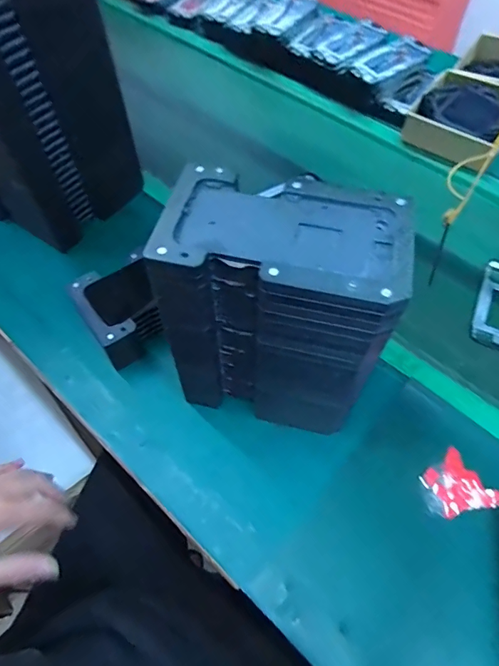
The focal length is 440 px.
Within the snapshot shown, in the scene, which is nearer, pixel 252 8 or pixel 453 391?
pixel 453 391

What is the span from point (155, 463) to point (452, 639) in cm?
33.9

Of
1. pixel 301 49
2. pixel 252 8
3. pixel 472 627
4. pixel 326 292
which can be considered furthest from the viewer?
pixel 252 8

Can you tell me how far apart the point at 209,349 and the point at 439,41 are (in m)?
2.181

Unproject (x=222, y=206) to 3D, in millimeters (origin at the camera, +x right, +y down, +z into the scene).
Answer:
(-22, -101, 351)

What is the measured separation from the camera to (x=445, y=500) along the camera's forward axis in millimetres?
470

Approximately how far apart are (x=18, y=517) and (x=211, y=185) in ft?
1.119

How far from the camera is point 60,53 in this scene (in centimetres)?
56.5

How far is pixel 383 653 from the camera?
42.0cm

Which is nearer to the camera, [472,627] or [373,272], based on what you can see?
[373,272]

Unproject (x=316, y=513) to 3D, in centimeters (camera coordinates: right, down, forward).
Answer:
(7.3, 19.6, 47.5)

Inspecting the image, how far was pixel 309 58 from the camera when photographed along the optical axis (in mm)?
901

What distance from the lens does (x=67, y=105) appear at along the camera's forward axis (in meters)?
0.680

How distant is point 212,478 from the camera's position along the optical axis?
1.596 feet

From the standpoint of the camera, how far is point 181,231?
0.332 metres

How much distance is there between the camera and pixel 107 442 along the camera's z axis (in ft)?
1.617

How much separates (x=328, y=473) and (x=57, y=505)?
28.8 centimetres

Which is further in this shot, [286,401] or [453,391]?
[453,391]

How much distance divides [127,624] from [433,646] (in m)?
0.300

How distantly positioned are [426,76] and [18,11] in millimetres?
757

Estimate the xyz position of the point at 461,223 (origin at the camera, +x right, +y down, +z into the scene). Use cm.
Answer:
(32.8, -16.9, 67.8)

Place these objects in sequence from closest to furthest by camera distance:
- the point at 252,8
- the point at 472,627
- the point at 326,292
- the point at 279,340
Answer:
the point at 326,292 → the point at 279,340 → the point at 472,627 → the point at 252,8

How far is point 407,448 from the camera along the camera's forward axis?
1.630 feet
